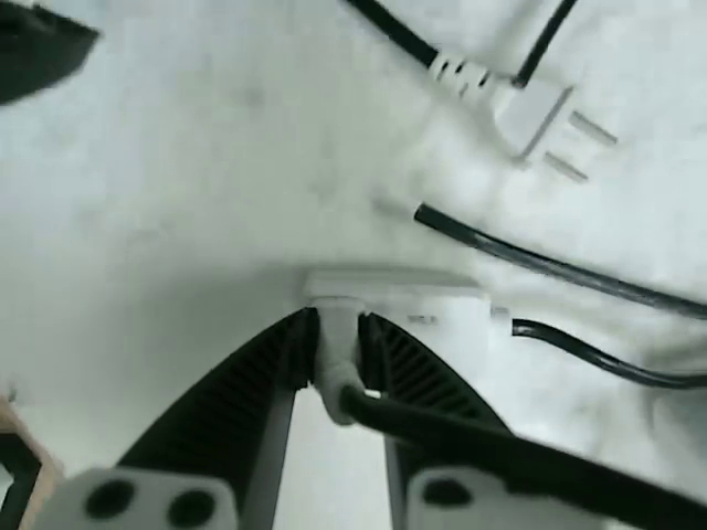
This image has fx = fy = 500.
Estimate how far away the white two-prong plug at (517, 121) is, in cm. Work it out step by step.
Real span ≈ 2.1 cm
Opposite edges: (508, 153), (531, 79)
Span in pixels = √((531 − 508)² + (153 − 79)²) = 77 px
Depth = focal length × real span ÷ span in pixels = 500 × 2.1 ÷ 77 = 13.6 cm
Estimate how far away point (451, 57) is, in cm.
13.7
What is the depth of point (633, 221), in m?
0.14
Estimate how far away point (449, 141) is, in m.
0.14
